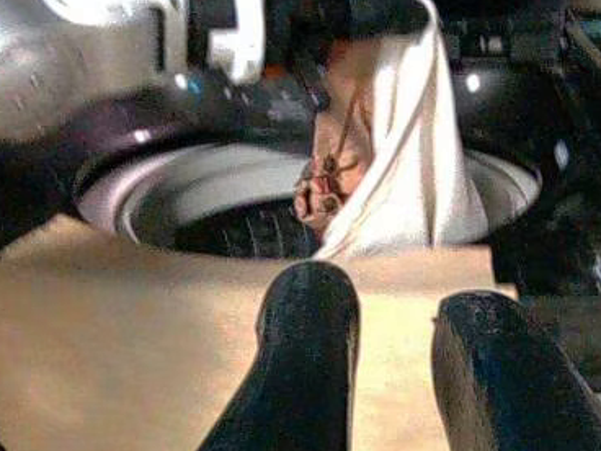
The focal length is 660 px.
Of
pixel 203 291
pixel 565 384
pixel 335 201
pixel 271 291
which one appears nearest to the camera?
pixel 565 384

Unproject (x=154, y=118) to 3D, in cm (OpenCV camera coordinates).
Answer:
(-15.0, -11.0, 70.0)

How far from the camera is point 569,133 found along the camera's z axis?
0.556 m

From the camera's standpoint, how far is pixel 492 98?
0.639 metres

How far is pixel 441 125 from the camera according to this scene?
0.432 meters

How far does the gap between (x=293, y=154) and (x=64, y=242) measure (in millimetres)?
371

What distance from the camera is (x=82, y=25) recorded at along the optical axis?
290 millimetres

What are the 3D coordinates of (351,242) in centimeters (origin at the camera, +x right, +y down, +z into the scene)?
(3.4, 1.1, 42.9)

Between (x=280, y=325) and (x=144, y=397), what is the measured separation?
316 mm

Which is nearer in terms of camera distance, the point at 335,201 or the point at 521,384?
the point at 521,384

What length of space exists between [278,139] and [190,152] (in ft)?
0.313

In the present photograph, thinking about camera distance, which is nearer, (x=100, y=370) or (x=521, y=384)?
(x=521, y=384)

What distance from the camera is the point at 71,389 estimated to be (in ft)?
1.279

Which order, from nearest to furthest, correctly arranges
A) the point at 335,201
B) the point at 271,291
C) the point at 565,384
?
the point at 565,384 < the point at 271,291 < the point at 335,201

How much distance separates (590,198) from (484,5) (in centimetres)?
22.3

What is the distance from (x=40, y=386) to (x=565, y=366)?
0.375 m

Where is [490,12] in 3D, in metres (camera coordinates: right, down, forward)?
(0.173, -0.193, 0.598)

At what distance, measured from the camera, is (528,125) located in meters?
0.623

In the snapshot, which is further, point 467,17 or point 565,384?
point 467,17

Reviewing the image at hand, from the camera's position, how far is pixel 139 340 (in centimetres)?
36.7

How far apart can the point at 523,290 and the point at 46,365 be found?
0.280 m

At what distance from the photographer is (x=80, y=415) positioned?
0.395m

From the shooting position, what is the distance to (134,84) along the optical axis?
0.330m
